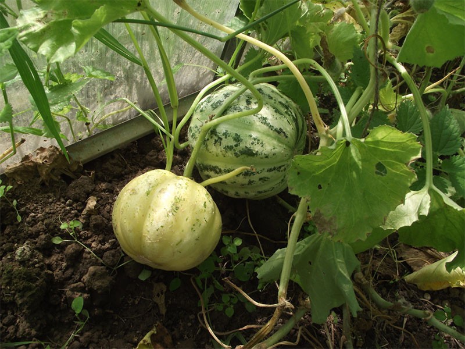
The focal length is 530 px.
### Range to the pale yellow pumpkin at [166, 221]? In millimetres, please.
632

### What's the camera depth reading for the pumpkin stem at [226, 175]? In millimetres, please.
668

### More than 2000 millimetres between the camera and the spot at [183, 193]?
no

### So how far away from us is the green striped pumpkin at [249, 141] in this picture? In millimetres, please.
688

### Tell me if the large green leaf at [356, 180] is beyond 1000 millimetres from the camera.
no

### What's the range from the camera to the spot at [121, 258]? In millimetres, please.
717

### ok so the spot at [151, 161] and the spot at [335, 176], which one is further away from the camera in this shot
spot at [151, 161]

